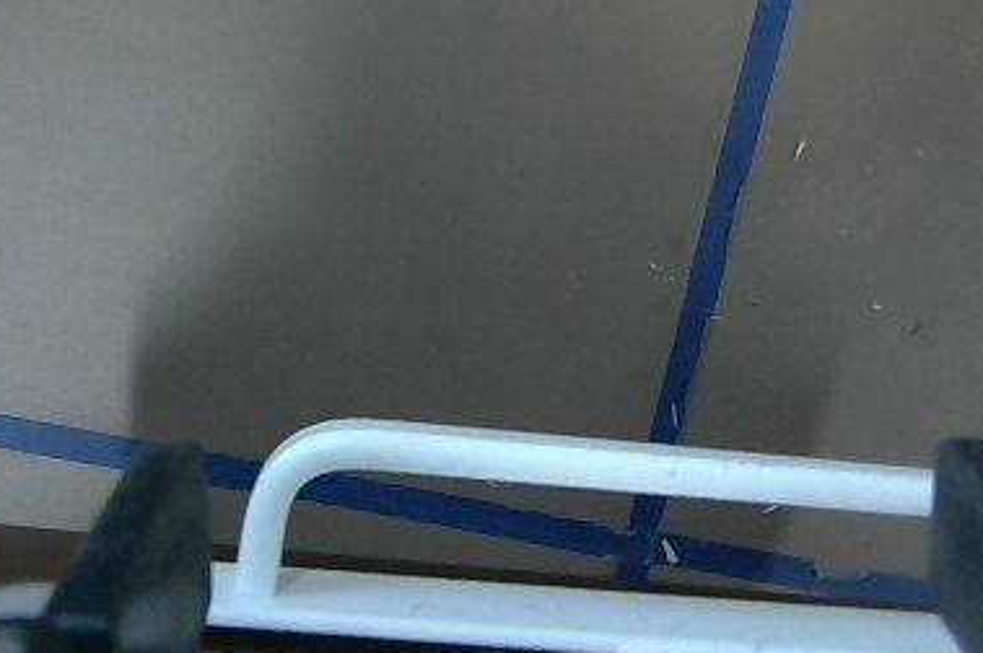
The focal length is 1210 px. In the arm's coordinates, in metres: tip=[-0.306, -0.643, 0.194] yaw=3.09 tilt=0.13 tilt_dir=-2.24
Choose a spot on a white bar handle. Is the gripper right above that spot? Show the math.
White bar handle: at (592, 462)
Where the gripper would land: (488, 224)
Error right in the picture ≈ 0.011 m
Error up in the picture ≈ -0.024 m
Picture right, in the arm's axes = (cos(yaw), sin(yaw)) = (cos(3.09), sin(3.09)) = (-0.999, 0.052)
Picture up, in the arm's axes = (-sin(yaw), cos(yaw)) = (-0.052, -0.999)
Move = error right × picture right + error up × picture up = 0.011 × (-0.999, 0.052) + (-0.024) × (-0.052, -0.999) = (-0.010, 0.025) m
Goal = tip + move = (-0.306, -0.643) + (-0.010, 0.025) = (-0.316, -0.618) m
Length of the move = √((-0.010)² + 0.025²) = 0.027 m
Lined up (within 0.02 m)? 0.027 ≥ 0.02, so no
